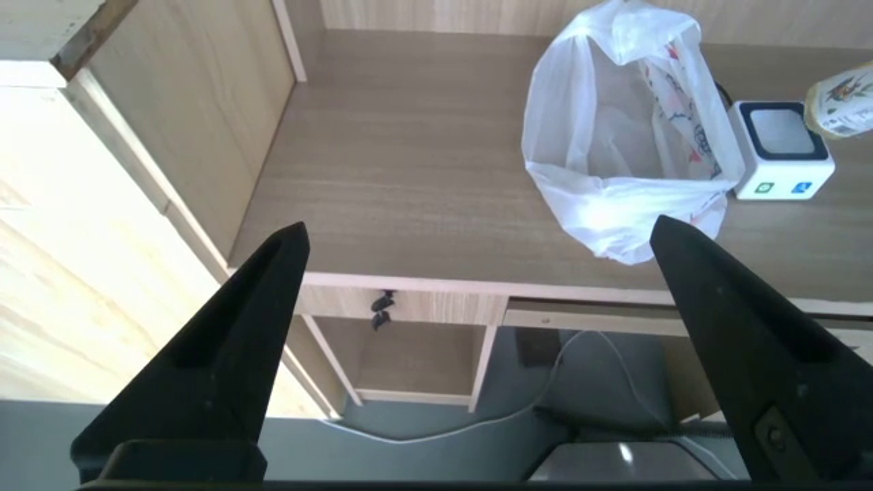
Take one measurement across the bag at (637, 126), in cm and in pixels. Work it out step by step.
Real size ≈ 21.7 cm
Edge pixels: (526, 164), (722, 99)
Apparent size = sqrt((722 - 526)^2 + (164 - 99)^2) = 206 px
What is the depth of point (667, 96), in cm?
56.6
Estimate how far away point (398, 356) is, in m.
1.044
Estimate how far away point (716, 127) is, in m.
0.480
